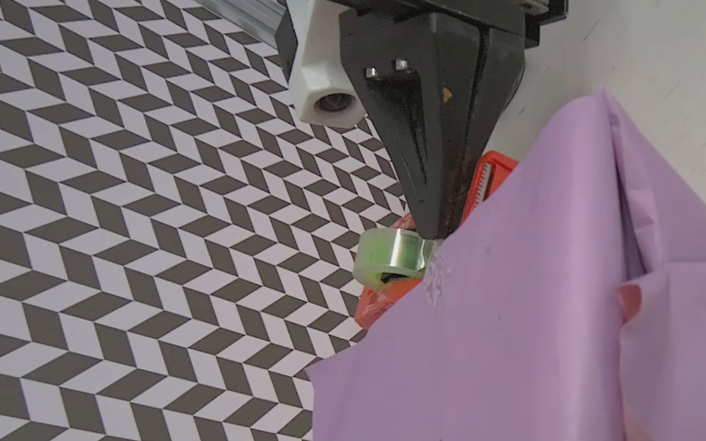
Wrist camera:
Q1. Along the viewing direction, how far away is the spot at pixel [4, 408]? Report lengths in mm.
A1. About 427 millimeters from the camera.

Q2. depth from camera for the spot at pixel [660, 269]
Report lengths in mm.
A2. That's 85 millimeters.

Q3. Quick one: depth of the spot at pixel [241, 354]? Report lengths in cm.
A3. 49.9 centimeters, roughly.

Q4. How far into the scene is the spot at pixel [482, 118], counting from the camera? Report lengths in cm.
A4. 19.7 centimeters, roughly.

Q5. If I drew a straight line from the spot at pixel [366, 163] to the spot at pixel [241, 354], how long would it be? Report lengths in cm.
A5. Best guess: 31.4 centimeters.

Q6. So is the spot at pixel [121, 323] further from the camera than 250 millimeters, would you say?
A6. yes

